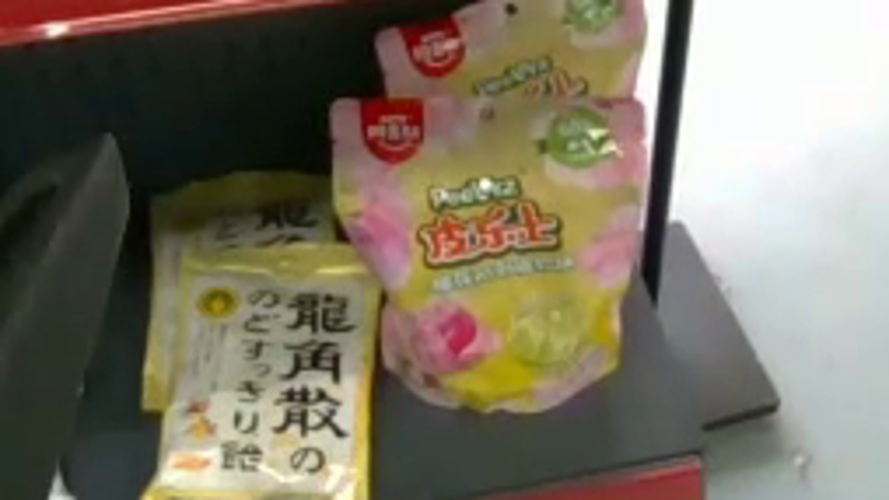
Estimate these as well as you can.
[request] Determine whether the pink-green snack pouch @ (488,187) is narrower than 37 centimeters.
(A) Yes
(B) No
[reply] A
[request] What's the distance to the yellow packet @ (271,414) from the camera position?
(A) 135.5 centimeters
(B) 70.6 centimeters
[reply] B
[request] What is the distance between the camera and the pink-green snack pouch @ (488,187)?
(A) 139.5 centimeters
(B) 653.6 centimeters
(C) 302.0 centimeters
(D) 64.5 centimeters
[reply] D
